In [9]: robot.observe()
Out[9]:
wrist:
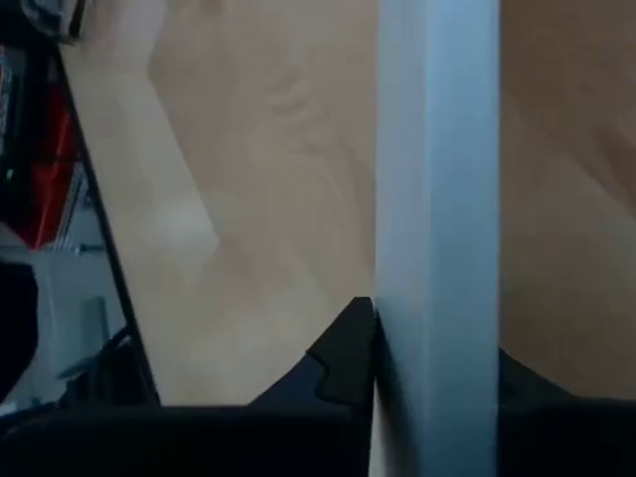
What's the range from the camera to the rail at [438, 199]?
51 mm

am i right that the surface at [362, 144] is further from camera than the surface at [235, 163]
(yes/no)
no

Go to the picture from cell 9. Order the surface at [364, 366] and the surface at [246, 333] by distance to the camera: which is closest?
the surface at [364, 366]

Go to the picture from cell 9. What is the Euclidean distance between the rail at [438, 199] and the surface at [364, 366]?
31 mm

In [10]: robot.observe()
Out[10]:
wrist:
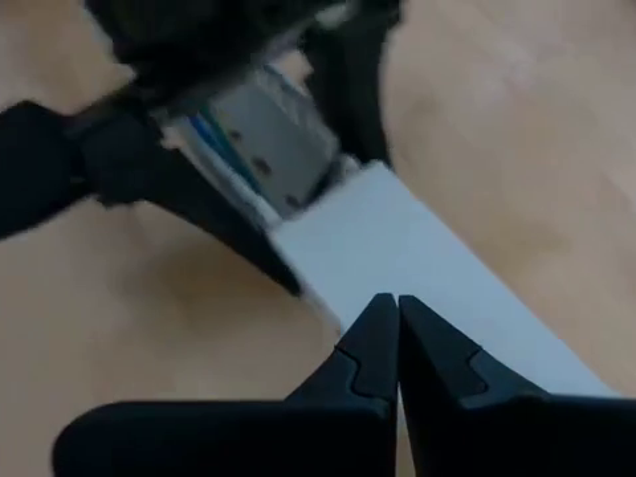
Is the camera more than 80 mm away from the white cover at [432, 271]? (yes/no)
yes

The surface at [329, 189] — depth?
156 mm

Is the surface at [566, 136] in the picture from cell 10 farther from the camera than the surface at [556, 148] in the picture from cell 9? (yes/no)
yes

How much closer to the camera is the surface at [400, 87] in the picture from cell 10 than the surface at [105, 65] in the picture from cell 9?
63 mm

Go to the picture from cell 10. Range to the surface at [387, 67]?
241 mm

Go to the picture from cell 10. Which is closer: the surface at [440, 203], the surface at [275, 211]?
the surface at [275, 211]

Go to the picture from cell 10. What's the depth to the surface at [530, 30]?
249 mm

